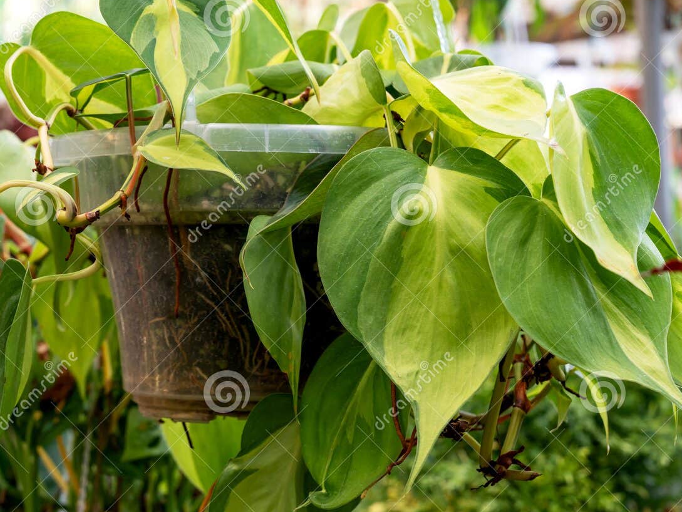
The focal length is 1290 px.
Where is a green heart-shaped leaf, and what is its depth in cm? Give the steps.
Position in the image: (420, 271)
Endpoints: (402, 151), (417, 473)
Size in the image = sqrt((417 - 402)^2 + (473 - 151)^2) = 322 px
Actual size ≈ 13.0 cm
Distance = focal length * actual size / size in the image = 1290 * 13.0 / 322 = 52.1 cm
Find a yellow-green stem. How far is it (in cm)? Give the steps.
Position in the image: (496, 405)
Endpoints: (482, 466), (516, 336)
Size in the image = sqrt((516 - 482)^2 + (466 - 336)^2) = 134 px
Actual size ≈ 6.0 cm
Distance = focal length * actual size / size in the image = 1290 * 6.0 / 134 = 57.8 cm
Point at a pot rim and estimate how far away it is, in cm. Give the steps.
Position in the image: (215, 139)
Endpoints: (50, 142), (369, 130)
Size in the image = sqrt((369 - 50)^2 + (142 - 130)^2) = 319 px
Actual size ≈ 14.0 cm
Distance = focal length * actual size / size in the image = 1290 * 14.0 / 319 = 56.6 cm
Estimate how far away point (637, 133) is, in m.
0.54
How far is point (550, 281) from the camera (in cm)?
51.3
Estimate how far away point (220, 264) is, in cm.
58.6
